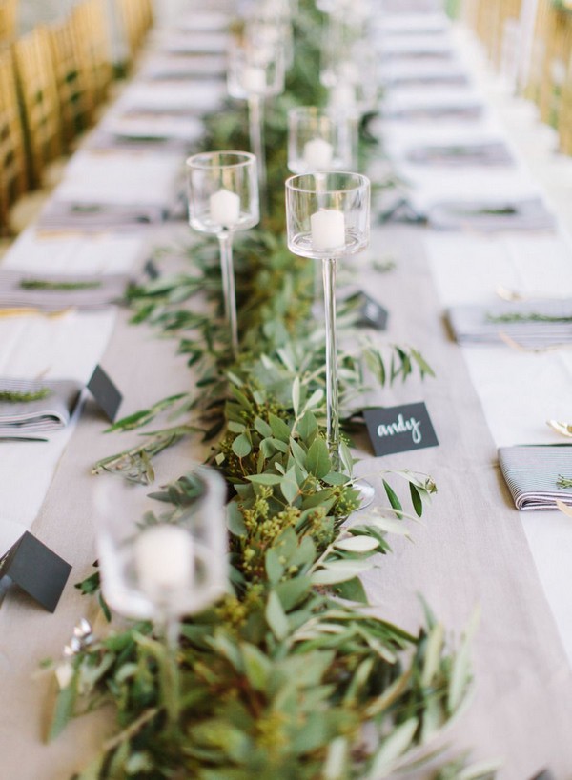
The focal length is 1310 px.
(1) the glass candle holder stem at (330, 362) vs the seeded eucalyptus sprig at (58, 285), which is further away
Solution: The seeded eucalyptus sprig
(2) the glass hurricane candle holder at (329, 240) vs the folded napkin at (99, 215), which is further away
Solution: The folded napkin
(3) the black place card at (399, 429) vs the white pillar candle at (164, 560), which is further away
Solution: The black place card
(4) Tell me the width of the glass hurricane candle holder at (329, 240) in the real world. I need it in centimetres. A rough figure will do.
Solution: 8 cm
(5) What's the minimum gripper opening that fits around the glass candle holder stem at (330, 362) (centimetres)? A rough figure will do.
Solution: 1 cm
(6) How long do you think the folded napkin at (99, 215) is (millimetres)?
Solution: 239 mm
